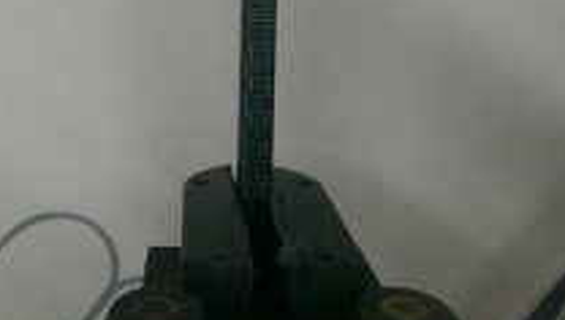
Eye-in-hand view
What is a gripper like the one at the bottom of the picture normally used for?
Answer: Grasping and holding objects
Which is nearer to the camera, would you say: point (281, 288) or point (292, 117)?
Answer: point (281, 288)
Point (292, 117) and the spot seen at (259, 20): distance? Roughly is fine.
Answer: 4 cm
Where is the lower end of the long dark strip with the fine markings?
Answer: Between the gripper's two fingers
The spot seen at (259, 20) is how far from the camera? Roughly is fine.
Answer: 9 cm
How much distance lies between point (281, 288) and point (294, 128), point to point? Roughly is fine.
Answer: 5 cm
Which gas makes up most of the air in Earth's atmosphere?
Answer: Nitrogen
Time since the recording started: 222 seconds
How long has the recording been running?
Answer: The recording has been running for 222 seconds.
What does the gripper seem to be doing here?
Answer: It seems to be gripping or lining up with a thin, dark strip that has fine markings.
